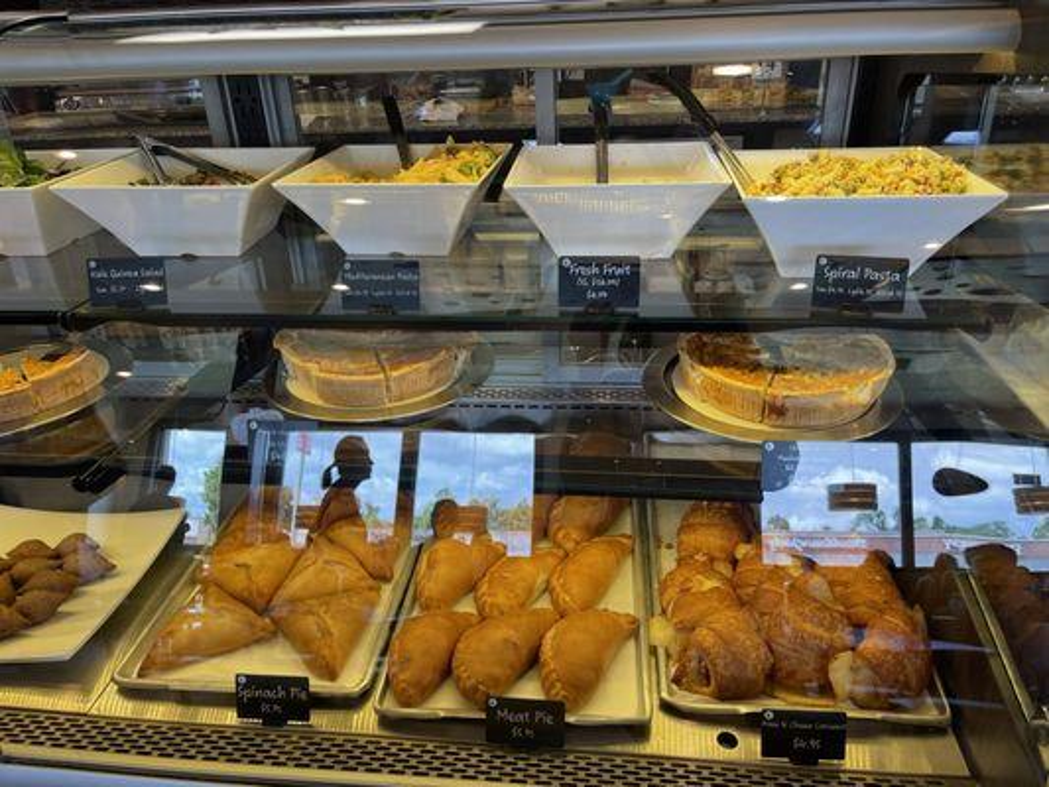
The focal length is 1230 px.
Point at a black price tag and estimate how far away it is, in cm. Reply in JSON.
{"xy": [861, 284], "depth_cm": 117.2}
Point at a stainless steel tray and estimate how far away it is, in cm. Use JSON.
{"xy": [758, 705], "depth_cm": 128.7}
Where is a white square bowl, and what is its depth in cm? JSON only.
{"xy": [857, 217], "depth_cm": 114.7}
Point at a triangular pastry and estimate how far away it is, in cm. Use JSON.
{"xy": [205, 630], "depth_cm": 138.8}
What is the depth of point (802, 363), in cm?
130.4
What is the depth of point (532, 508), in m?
1.48
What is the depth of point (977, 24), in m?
1.11
